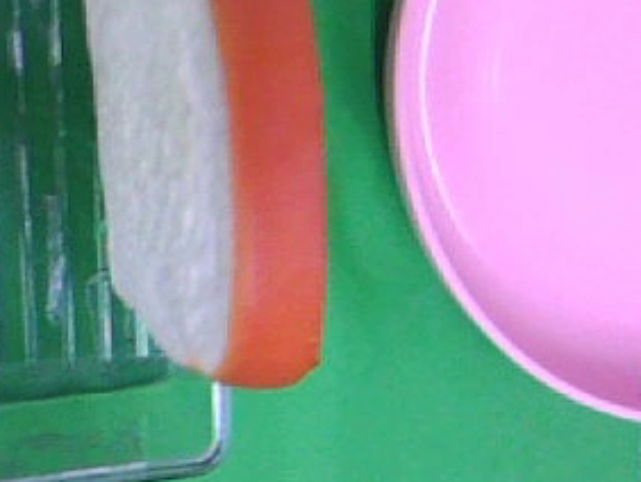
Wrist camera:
point x=635, y=19 or point x=244, y=198 in front:
point x=244, y=198
point x=28, y=57 camera distance (meters):
0.312
point x=373, y=133 camera distance (meters):
0.348
